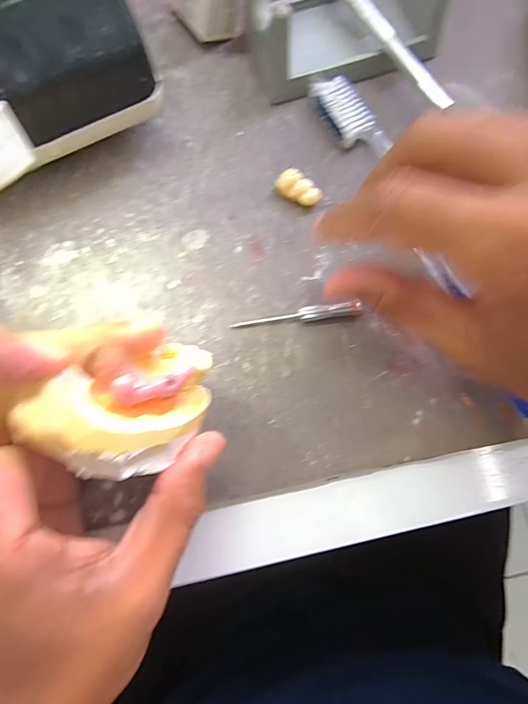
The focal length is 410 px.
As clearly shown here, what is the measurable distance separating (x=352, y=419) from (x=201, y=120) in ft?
0.569

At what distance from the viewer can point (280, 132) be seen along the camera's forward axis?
0.715 feet

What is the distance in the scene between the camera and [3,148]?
106mm

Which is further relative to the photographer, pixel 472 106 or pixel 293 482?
pixel 472 106

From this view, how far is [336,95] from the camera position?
20.9 centimetres

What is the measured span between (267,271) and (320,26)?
5.74 inches

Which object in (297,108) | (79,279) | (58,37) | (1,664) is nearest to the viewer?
(1,664)

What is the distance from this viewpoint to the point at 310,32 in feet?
0.746

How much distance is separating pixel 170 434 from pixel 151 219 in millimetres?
120

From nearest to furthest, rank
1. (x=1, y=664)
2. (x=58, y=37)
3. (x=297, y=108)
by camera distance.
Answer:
(x=1, y=664) → (x=58, y=37) → (x=297, y=108)

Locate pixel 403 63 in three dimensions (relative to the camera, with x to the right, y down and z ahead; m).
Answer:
(0.070, -0.144, 0.206)

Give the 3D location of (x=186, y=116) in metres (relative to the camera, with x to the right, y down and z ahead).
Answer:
(-0.042, -0.126, 0.220)

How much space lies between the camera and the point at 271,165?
213 mm

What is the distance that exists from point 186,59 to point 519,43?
0.186 m

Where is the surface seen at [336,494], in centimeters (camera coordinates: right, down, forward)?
(3.2, 6.2, 18.0)

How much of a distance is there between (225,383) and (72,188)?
0.427 ft

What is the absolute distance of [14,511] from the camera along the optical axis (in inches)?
4.27

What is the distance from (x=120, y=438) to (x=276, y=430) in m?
0.078

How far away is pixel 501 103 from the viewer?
21.5cm

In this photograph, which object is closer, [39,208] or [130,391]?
[130,391]

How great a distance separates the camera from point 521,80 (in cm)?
22.0

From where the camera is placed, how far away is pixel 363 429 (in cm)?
18.4

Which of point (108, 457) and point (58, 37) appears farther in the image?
point (58, 37)
